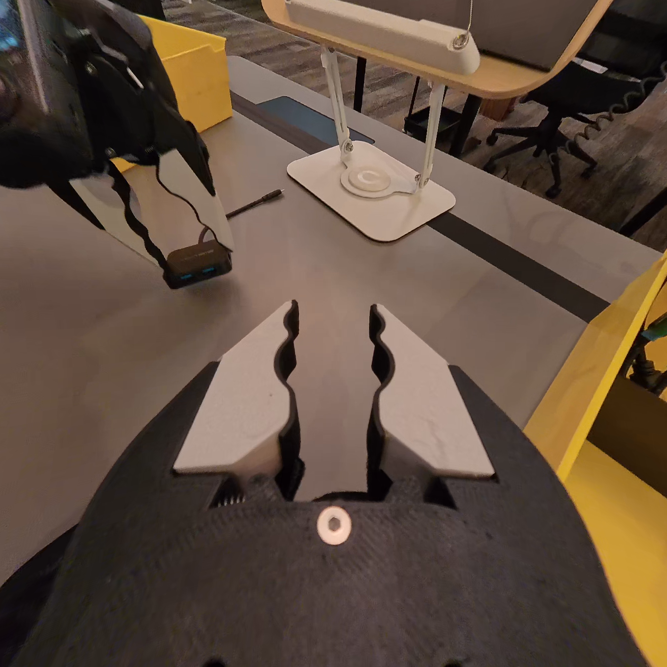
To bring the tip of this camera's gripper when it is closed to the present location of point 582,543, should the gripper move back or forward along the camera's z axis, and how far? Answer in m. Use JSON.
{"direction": "back", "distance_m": 0.101}

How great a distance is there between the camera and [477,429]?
72 mm

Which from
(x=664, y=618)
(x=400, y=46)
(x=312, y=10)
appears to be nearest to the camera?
(x=664, y=618)

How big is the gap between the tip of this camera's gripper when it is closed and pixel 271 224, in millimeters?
264

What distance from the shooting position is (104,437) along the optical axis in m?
0.223

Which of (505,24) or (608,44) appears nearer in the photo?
(505,24)

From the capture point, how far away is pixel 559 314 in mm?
306

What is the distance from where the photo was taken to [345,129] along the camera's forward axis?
0.419 meters

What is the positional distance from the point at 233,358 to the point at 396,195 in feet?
1.298

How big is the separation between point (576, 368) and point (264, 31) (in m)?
4.527

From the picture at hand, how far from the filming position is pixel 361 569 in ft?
0.146

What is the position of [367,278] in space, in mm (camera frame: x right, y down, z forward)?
(39, -64, 325)

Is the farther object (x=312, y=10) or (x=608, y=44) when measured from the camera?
(x=608, y=44)

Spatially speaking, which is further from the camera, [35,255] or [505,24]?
[35,255]

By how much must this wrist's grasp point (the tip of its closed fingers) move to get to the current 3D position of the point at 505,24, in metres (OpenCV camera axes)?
(0.135, -0.228, 0.067)

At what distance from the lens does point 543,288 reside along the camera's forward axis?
32.5 centimetres

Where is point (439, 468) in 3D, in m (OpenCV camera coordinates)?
(0.024, 0.030, 0.063)

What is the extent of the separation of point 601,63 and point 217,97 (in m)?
2.153

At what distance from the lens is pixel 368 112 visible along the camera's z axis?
7.032 ft

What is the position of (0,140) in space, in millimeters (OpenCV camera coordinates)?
(-121, -70, 102)

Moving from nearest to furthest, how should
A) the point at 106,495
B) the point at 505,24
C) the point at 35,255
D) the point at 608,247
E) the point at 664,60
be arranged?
the point at 106,495, the point at 505,24, the point at 35,255, the point at 608,247, the point at 664,60

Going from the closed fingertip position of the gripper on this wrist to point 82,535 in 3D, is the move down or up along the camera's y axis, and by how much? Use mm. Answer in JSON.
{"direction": "down", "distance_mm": 52}

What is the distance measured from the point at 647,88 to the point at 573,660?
7.528 ft

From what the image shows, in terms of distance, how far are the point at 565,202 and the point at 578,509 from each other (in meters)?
2.045

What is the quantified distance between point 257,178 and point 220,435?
1.468 ft

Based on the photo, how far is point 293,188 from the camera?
0.413 metres

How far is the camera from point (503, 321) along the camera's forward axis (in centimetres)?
29.9
